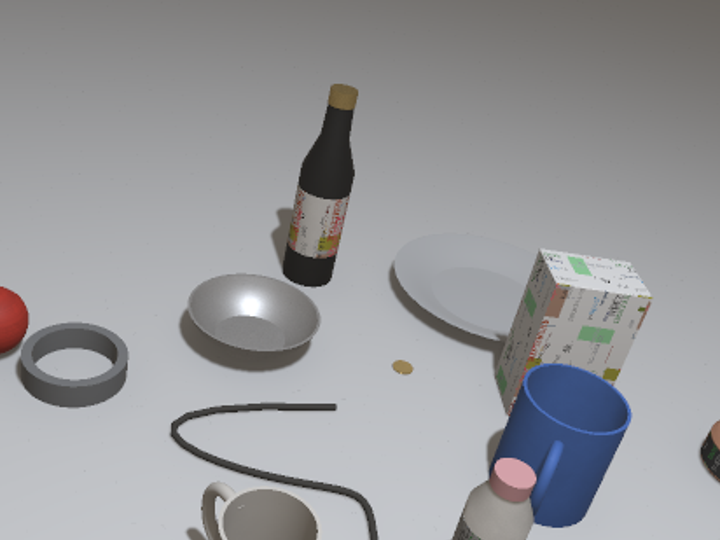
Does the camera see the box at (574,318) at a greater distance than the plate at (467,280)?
no

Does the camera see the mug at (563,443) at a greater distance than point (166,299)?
no

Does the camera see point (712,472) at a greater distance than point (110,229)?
no

